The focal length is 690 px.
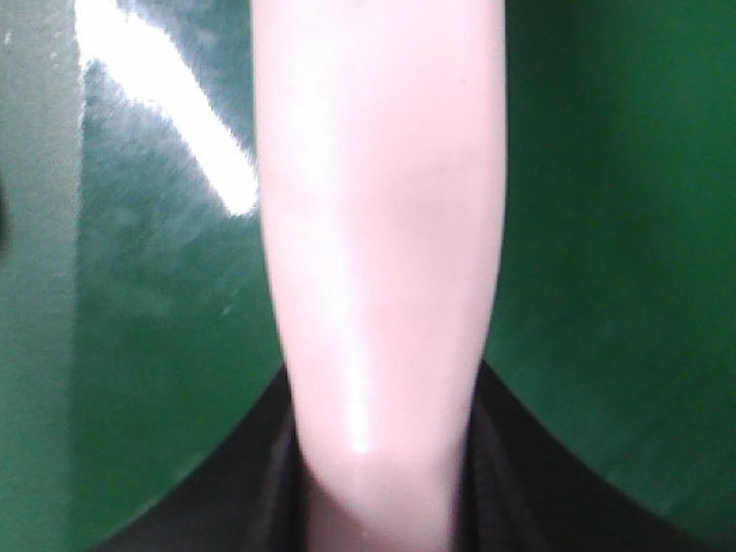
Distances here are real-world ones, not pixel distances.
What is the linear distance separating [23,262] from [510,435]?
213 mm

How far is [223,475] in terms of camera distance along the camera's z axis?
8.3 centimetres

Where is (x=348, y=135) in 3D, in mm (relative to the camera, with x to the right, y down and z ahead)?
(-2, -18, 88)

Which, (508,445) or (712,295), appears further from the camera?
(712,295)

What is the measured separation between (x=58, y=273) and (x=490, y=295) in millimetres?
193

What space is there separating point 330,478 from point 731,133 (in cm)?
20.2

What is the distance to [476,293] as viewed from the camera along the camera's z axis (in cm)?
9.7

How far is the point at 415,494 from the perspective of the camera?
8.4 centimetres

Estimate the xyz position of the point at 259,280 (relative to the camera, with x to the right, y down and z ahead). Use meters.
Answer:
(-0.038, 0.002, 0.245)

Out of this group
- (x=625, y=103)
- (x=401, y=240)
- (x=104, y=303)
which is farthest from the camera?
(x=104, y=303)

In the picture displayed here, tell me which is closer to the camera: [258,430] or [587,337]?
[258,430]

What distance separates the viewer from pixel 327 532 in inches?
2.88

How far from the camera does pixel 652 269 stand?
0.775 feet

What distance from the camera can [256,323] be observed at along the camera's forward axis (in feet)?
0.813

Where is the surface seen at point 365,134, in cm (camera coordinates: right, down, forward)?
(0.0, -1.8, 8.8)

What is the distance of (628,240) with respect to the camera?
0.771ft

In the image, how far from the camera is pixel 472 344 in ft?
0.318

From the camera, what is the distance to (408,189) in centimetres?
8.8

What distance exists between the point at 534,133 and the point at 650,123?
3.8 cm

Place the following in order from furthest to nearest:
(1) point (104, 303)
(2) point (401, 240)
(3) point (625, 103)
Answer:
(1) point (104, 303) → (3) point (625, 103) → (2) point (401, 240)

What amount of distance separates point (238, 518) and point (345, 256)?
0.033 metres

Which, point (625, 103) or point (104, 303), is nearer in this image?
point (625, 103)

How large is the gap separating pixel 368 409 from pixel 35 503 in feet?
0.727
